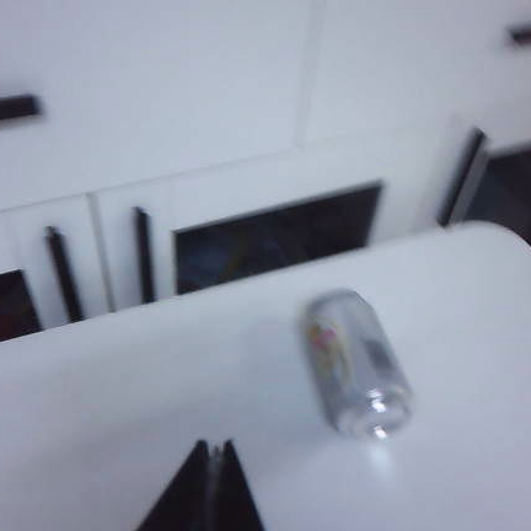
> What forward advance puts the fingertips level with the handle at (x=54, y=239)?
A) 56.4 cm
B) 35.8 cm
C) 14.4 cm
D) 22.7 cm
B
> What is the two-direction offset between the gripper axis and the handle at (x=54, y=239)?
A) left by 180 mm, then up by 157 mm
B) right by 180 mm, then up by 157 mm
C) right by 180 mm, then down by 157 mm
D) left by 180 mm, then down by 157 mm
D
